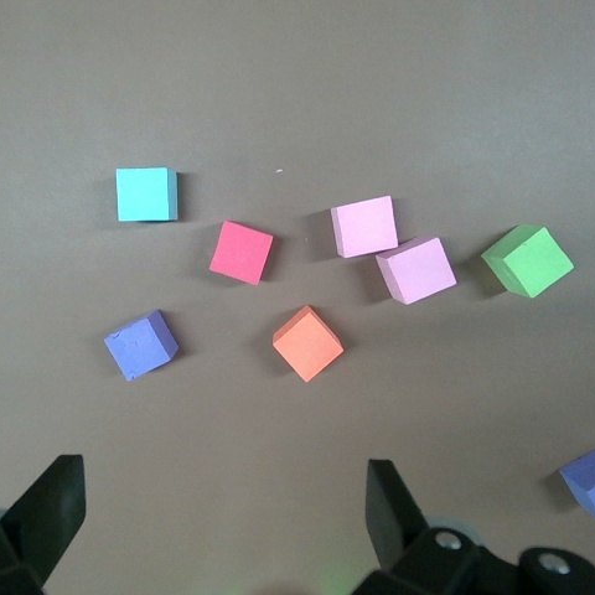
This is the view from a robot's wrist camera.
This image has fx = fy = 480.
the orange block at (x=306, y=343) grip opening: 6 centimeters
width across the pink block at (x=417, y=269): 7 centimeters
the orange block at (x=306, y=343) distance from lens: 57 centimeters
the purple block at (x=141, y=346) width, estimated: 8 centimeters
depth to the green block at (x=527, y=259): 55 centimeters
